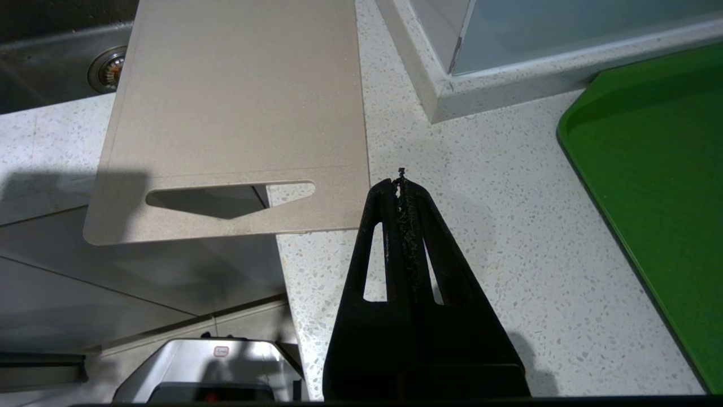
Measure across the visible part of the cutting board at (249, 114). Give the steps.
True size ≈ 25.0 cm
Endpoints: (109, 123), (362, 107)
Size in pixels = sqrt((362 - 109)^2 + (123 - 107)^2) = 254 px
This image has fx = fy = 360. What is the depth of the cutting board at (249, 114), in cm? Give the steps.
Depth = focal length * true size / size in pixels = 360 * 25.0 / 254 = 35.4 cm
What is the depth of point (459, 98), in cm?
33.0
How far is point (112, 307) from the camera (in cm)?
72.7
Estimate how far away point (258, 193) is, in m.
0.33
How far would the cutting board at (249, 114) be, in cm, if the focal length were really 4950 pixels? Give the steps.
Depth = focal length * true size / size in pixels = 4950 * 25.0 / 254 = 487.2 cm
